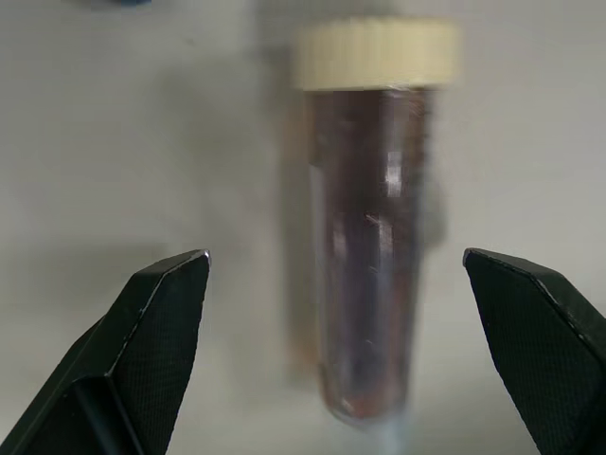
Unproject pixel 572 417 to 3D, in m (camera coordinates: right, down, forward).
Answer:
(0.046, 0.032, 0.063)

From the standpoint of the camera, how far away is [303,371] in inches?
5.16

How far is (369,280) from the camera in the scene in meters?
0.093

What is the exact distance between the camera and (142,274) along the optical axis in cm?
7.6

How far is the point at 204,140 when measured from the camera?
4.02 inches

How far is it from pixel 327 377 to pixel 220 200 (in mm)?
61

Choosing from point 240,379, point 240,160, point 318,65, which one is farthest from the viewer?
point 240,379

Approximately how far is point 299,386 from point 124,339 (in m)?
0.086

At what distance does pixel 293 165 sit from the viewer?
0.345ft

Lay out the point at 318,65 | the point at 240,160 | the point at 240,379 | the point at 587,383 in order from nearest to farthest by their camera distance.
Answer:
the point at 587,383 → the point at 318,65 → the point at 240,160 → the point at 240,379

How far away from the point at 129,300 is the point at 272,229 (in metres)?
0.051

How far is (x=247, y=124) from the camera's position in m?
0.100

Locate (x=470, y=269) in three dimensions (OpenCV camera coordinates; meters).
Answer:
(0.044, 0.011, 0.099)

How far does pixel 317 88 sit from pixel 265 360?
9.1 cm

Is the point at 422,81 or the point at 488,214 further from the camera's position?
the point at 488,214

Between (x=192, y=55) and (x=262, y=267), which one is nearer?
(x=192, y=55)

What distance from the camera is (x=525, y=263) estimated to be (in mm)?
82

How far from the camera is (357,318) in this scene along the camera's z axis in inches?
3.81

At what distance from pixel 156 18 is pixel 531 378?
0.116 metres

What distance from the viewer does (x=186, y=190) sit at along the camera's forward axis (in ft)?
0.353

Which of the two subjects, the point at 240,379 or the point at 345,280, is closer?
the point at 345,280

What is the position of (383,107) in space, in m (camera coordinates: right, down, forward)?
(0.017, -0.026, 0.080)

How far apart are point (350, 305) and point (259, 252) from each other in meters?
0.034
